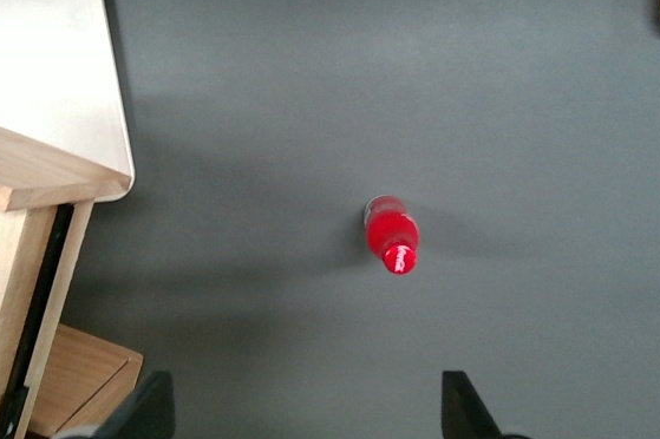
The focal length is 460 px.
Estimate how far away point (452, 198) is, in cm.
56.1
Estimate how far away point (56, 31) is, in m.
0.53
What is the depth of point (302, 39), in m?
0.53
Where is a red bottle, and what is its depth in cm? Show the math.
Pixel: (392, 235)
Edges: (367, 238), (418, 231)
Size in the image = sqrt((418 - 367)**2 + (238 - 231)**2) = 51 px
Real size ~ 4.9 cm
Distance from the camera = focal length * real size / size in the image = 460 * 4.9 / 51 = 44.2 cm
